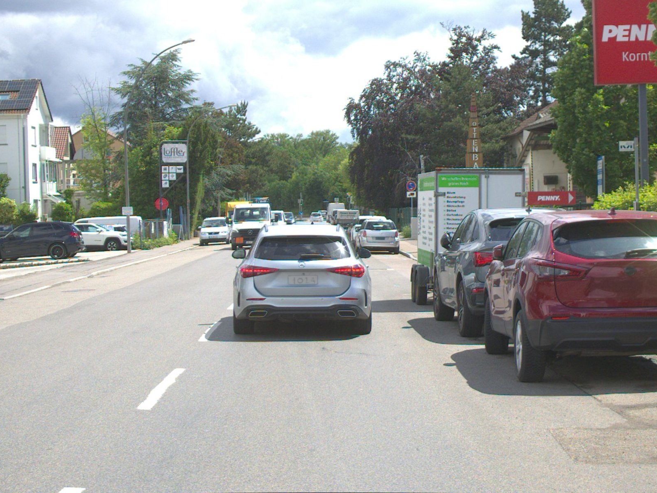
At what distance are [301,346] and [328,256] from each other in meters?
1.14

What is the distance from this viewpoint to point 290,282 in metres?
17.1

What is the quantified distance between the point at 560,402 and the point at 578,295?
1.00m

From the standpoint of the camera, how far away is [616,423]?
10880mm

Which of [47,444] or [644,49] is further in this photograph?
[644,49]

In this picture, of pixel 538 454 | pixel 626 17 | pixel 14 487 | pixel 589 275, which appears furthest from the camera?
pixel 626 17

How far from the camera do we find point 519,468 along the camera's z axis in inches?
347

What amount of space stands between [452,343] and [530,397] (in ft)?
17.4

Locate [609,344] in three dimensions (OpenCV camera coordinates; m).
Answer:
(2.46, 0.85, 12.34)

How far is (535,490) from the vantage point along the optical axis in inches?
318

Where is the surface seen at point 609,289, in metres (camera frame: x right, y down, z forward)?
(2.47, 0.38, 12.35)

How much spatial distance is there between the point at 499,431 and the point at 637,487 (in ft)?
7.28

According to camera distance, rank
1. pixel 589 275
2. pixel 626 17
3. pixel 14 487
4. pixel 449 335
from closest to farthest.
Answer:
pixel 14 487 → pixel 589 275 → pixel 449 335 → pixel 626 17

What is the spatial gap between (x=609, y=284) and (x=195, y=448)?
4.47 m

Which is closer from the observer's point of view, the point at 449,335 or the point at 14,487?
the point at 14,487

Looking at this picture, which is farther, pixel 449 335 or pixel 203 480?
pixel 449 335

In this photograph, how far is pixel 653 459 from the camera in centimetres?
926

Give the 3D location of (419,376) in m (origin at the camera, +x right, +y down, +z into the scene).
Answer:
(0.91, 1.29, 14.06)

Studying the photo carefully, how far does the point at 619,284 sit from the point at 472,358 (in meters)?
3.65

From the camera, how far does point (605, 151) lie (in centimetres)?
4413

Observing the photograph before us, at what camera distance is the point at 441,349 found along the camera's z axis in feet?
55.5

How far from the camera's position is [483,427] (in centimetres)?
1068

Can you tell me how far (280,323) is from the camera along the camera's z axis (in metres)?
17.4
